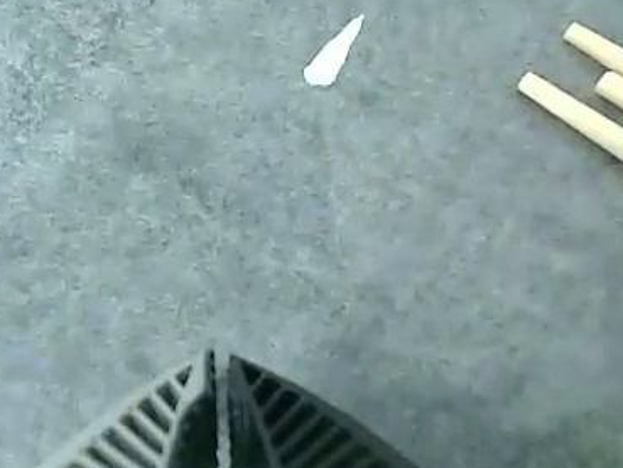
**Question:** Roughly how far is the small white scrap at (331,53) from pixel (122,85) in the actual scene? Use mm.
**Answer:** 51 millimeters

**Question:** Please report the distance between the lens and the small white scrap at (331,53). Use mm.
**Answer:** 184 millimeters

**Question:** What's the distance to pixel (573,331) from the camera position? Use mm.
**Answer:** 162 millimeters

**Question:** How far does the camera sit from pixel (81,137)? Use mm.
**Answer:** 179 millimeters

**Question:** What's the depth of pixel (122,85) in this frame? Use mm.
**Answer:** 183 millimeters

